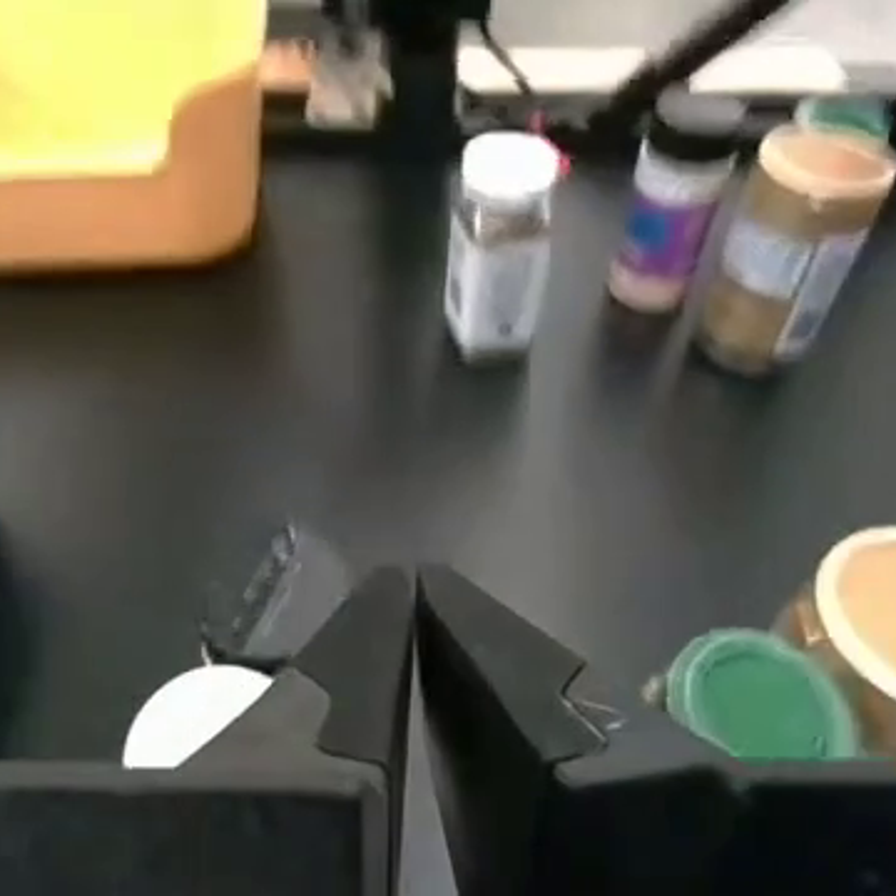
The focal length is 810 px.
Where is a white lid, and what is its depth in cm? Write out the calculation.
Position in the image: (511, 158)
Endpoints: (461, 169), (558, 169)
Span in pixels = 558 − 461 = 97 px
Real span ≈ 4.6 cm
Distance from the camera = focal length × real span / span in pixels = 810 × 4.6 / 97 = 38.4 cm
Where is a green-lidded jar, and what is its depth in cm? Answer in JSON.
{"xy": [825, 113], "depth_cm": 41.0}
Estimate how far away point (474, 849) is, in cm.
7.6
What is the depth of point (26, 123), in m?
0.601
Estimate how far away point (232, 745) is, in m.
0.061
